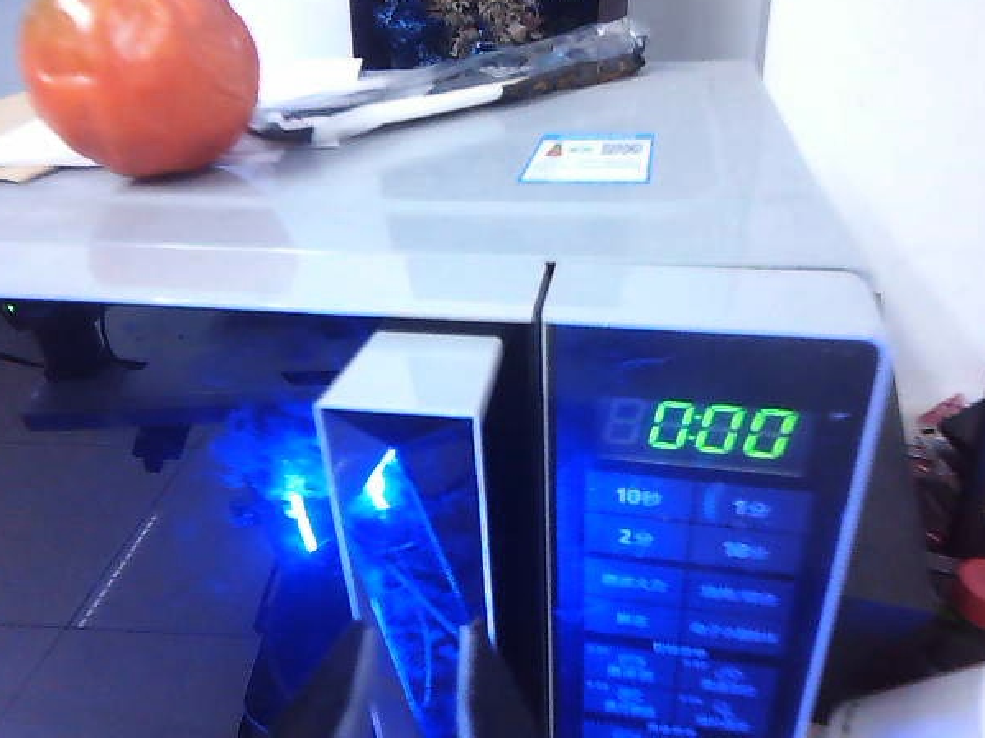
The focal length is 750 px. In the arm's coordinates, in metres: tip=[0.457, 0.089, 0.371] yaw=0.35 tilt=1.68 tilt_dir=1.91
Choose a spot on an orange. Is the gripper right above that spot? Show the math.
Orange: pixel (138, 61)
Spot straight below the gripper: (425, 686)
Error right in the picture ≈ -0.103 m
Error up in the picture ≈ 0.184 m
Picture right, in the arm's axes = (cos(yaw), sin(yaw)) = (cos(0.35), sin(0.35)) = (0.939, 0.343)
Picture up, in the arm's axes = (-sin(yaw), cos(yaw)) = (-0.343, 0.939)
Move = error right · picture right + error up · picture up = -0.103 · (0.939, 0.343) + 0.184 · (-0.343, 0.939) = (-0.160, 0.137) m
Goal = tip + move = (0.457, 0.089) + (-0.160, 0.137) = (0.297, 0.226) m
Length of the move = √((-0.160)² + 0.137²) = 0.211 m
Lined up (within 0.02 m)? 0.211 ≥ 0.02, so no
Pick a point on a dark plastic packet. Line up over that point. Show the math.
Dark plastic packet: pixel (448, 83)
Spot straight below the gripper: (425, 686)
Error right in the picture ≈ -0.015 m, after correcting for the viewing angle (in raw pixels, the point is right of the landing spot)
Error up in the picture ≈ 0.323 m
Picture right, in the arm's axes = (cos(yaw), sin(yaw)) = (cos(0.35), sin(0.35)) = (0.939, 0.343)
Picture up, in the arm's axes = (-sin(yaw), cos(yaw)) = (-0.343, 0.939)
Move = error right · picture right + error up · picture up = -0.015 · (0.939, 0.343) + 0.323 · (-0.343, 0.939) = (-0.125, 0.298) m
Goal = tip + move = (0.457, 0.089) + (-0.125, 0.298) = (0.332, 0.387) m
Length of the move = √((-0.125)² + 0.298²) = 0.323 m
Lined up before moving (within 0.02 m)? 0.323 ≥ 0.02, so no
